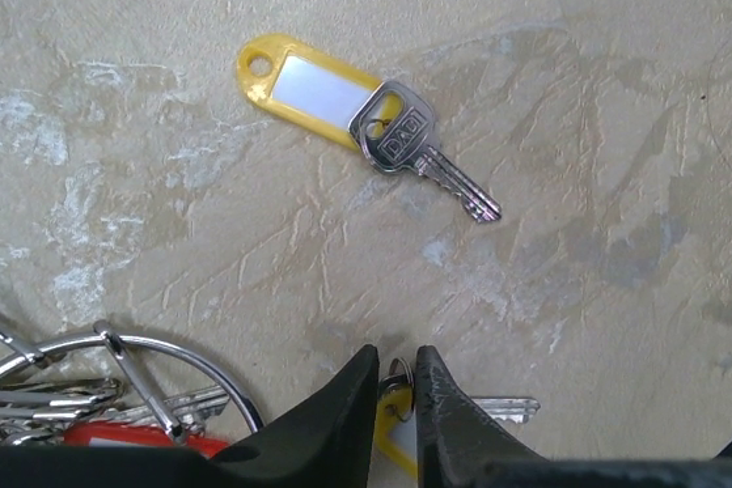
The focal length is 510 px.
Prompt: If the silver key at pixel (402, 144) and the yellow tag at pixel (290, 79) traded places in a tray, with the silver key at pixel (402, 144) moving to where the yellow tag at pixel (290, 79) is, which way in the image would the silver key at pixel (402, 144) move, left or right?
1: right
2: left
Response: 2

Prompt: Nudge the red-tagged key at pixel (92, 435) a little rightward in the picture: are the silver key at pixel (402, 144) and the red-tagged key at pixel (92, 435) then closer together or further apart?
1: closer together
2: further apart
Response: 1

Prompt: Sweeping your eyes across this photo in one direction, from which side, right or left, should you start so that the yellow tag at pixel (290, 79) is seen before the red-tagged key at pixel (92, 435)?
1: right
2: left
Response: 1

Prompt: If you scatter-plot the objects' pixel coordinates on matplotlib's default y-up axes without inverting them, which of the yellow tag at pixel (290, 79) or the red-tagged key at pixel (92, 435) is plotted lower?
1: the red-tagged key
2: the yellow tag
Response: 2

